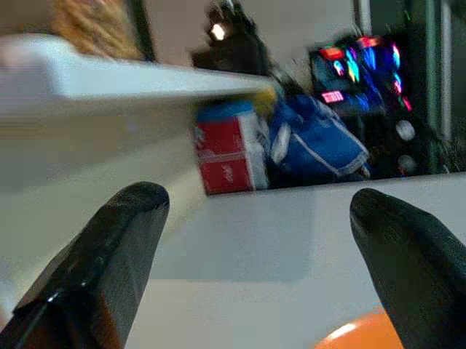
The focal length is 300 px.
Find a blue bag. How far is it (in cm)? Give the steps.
Pixel: (313, 145)
Endpoints: (270, 135), (354, 137)
Size in pixels = sqrt((354 - 270)^2 + (137 - 135)^2) = 84 px
Actual size: about 24.2 cm
Distance = focal length * actual size / size in pixels = 300 * 24.2 / 84 = 86.4 cm
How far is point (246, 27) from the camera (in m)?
1.03
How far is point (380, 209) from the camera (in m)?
0.08
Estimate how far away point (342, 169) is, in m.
0.83
